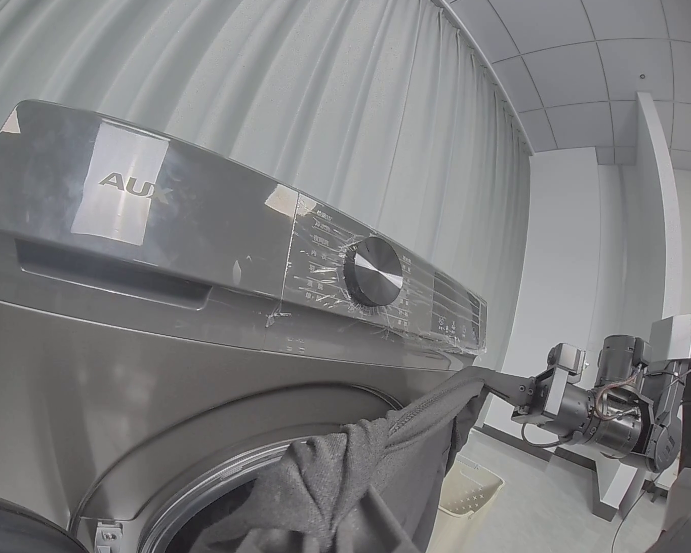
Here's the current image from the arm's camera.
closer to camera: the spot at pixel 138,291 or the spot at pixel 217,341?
The spot at pixel 138,291 sits closer.
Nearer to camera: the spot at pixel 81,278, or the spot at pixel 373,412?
It's the spot at pixel 81,278.
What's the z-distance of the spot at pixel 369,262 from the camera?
Approximately 222 millimetres.
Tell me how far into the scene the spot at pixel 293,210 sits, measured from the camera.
The camera is 194 millimetres from the spot at pixel 293,210.
